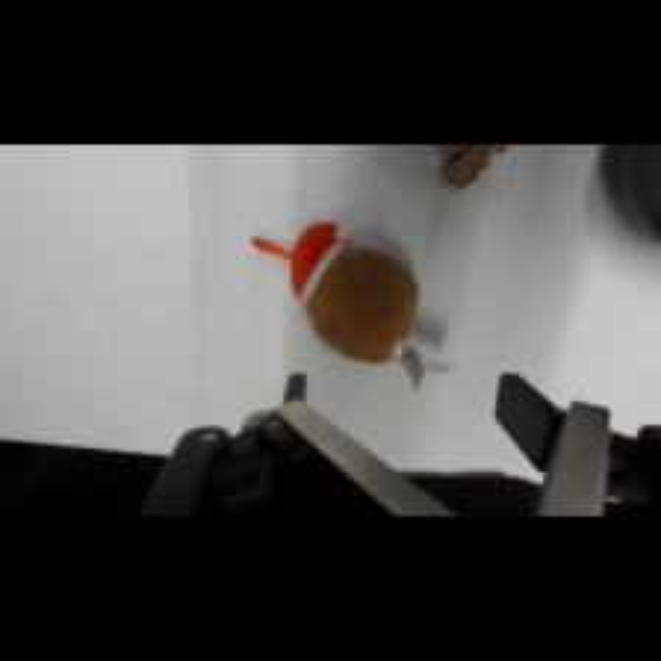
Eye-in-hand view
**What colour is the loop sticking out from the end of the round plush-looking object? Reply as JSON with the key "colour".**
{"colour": "red"}

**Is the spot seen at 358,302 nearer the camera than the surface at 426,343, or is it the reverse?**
spot seen at 358,302

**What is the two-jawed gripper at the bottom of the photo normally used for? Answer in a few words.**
Grasping and picking up objects

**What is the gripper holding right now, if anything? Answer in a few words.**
Nothing, it is empty

